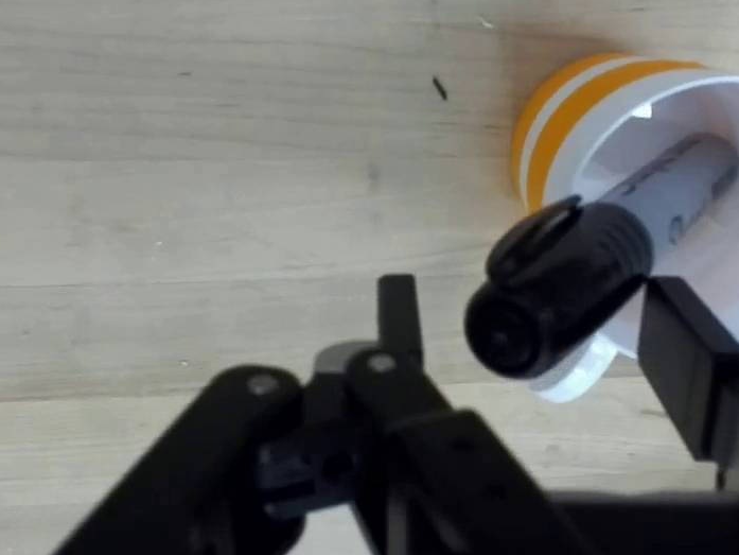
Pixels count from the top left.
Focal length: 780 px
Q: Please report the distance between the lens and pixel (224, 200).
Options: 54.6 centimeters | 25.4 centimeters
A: 25.4 centimeters
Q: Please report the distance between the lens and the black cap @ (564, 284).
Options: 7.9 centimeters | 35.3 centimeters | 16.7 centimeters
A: 16.7 centimeters
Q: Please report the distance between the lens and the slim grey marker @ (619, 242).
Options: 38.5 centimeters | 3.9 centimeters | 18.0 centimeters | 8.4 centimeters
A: 18.0 centimeters
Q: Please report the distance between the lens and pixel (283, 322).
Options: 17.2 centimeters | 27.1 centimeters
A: 27.1 centimeters
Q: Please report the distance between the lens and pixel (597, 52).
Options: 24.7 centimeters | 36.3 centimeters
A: 24.7 centimeters
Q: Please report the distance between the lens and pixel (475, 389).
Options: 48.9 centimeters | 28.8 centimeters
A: 28.8 centimeters
